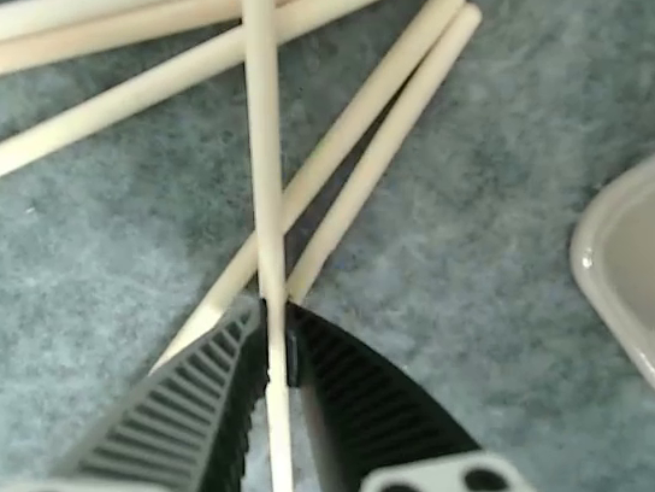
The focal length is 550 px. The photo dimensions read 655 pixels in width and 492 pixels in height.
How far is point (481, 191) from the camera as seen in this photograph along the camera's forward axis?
0.409 ft

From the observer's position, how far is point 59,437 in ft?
0.526

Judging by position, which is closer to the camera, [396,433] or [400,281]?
[396,433]

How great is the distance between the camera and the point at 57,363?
5.75 inches

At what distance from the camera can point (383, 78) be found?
0.113 metres

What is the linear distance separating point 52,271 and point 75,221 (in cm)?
1.6

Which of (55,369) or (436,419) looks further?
(55,369)

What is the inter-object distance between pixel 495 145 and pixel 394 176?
2.3 centimetres

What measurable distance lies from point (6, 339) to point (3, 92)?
0.212ft

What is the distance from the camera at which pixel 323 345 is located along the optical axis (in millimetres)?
110

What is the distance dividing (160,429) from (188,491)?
0.013 meters

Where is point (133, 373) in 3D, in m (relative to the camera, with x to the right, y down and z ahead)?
(-0.053, 0.035, 0.149)

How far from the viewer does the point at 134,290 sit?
136mm

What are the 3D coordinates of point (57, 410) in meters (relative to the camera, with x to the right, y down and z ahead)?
(-0.076, 0.046, 0.155)

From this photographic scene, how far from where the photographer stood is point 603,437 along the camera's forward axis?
16.8cm

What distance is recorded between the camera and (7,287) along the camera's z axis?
13.3 centimetres

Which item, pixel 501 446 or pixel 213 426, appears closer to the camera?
pixel 213 426

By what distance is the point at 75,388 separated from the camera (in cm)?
15.1

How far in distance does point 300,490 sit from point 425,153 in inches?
4.17

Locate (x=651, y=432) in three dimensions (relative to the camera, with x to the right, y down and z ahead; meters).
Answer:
(0.097, 0.055, 0.167)
